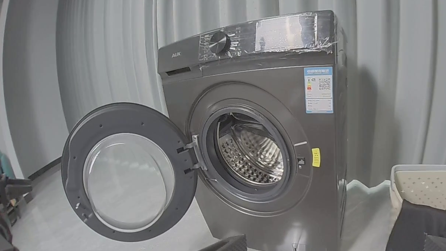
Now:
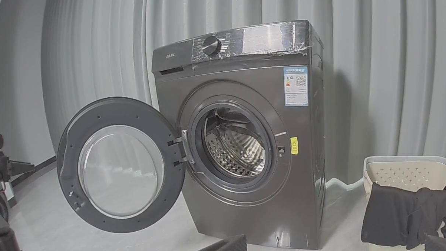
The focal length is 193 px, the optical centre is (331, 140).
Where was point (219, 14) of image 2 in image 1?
[233, 7]
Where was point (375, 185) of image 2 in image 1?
[405, 201]
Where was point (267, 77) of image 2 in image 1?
[284, 78]
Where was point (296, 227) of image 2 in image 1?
[314, 236]
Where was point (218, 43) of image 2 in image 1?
[227, 40]
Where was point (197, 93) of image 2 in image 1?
[207, 96]
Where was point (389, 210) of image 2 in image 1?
[419, 229]
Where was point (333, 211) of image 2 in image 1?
[354, 218]
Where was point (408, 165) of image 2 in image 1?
[438, 175]
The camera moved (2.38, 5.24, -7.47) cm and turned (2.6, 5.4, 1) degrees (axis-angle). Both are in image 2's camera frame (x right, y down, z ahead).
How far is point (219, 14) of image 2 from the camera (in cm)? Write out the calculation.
Same point in image 1: (233, 7)
Lens distortion: too large to triangulate
Depth by eye ≈ 90.6 cm
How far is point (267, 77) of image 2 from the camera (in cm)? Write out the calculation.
Same point in image 1: (284, 78)
Lens distortion: too large to triangulate
Depth by eye ≈ 51.8 cm
